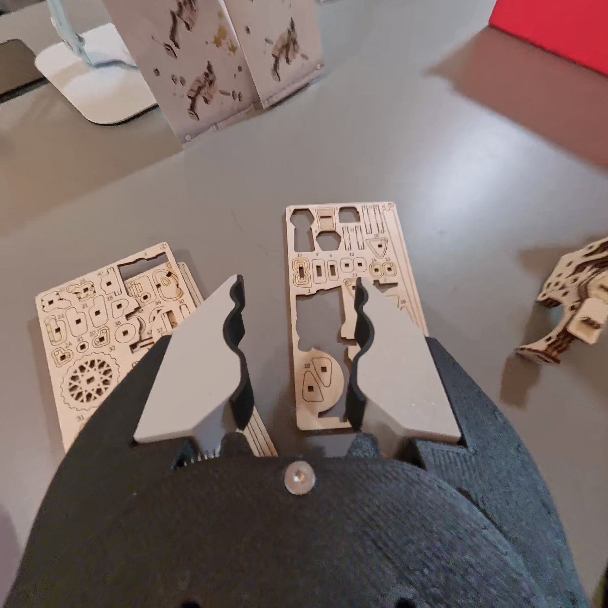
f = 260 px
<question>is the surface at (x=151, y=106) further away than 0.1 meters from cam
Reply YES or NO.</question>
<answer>YES</answer>
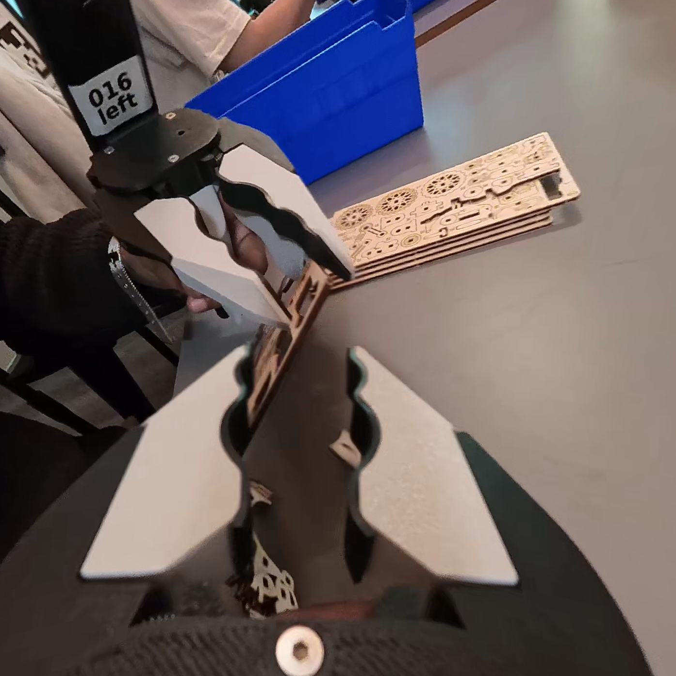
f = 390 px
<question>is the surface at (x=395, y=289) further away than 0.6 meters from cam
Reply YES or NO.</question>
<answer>NO</answer>
